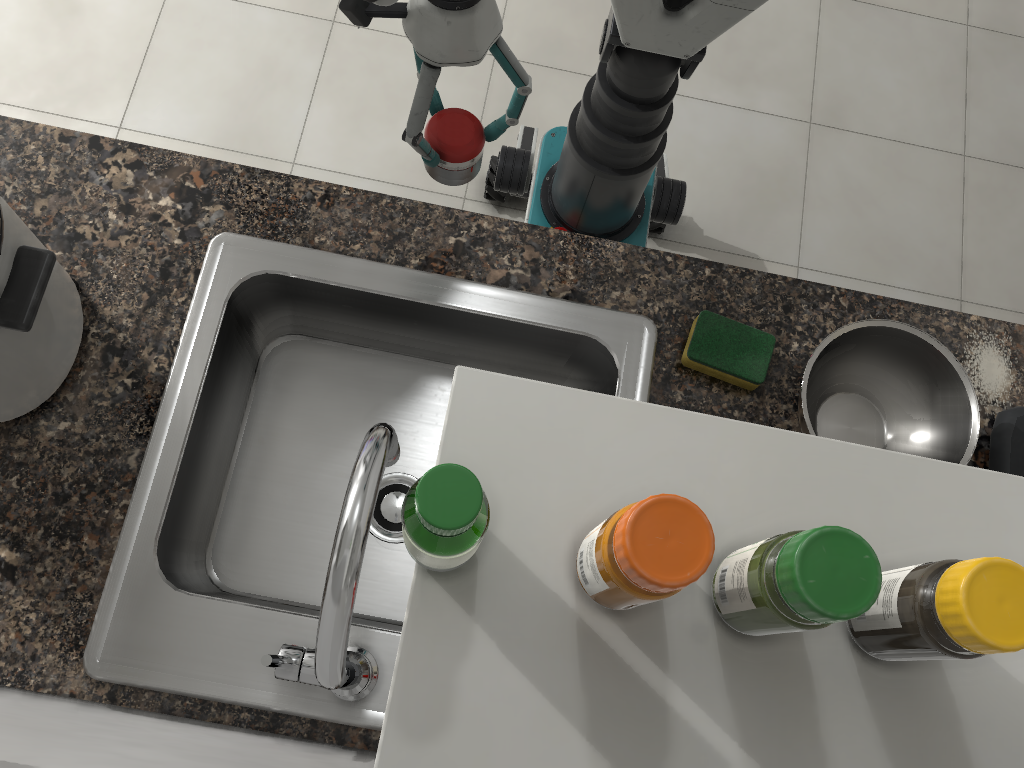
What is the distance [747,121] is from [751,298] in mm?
1310

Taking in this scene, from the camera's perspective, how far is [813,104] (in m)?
2.326

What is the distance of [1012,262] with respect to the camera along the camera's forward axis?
224.9 centimetres

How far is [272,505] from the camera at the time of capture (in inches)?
46.10

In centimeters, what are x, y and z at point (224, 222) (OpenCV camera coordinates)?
(-33.9, -19.1, 109.5)

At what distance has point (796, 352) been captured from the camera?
112.0 cm

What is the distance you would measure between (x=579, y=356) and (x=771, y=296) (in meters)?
0.246

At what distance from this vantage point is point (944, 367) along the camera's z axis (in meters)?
1.039

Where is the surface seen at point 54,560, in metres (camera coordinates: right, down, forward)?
(-0.476, 0.183, 0.965)

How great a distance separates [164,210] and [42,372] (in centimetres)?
24.9

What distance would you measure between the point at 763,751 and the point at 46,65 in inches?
89.18

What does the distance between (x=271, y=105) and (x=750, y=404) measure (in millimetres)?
1526

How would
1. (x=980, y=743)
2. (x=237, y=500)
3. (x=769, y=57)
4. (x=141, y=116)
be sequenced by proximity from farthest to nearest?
(x=769, y=57)
(x=141, y=116)
(x=237, y=500)
(x=980, y=743)

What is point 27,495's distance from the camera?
0.981 m

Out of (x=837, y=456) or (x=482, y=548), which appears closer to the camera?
(x=482, y=548)

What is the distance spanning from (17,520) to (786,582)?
0.868m

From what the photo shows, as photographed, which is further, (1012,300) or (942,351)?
(1012,300)

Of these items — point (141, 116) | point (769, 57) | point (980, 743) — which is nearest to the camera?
point (980, 743)

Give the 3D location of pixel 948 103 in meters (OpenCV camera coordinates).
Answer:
(1.114, -0.716, 2.368)

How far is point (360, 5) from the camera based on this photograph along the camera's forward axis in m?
0.767

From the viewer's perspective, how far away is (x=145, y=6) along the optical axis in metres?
2.215

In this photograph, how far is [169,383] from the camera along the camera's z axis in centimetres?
102.7

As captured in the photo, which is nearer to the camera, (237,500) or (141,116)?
(237,500)
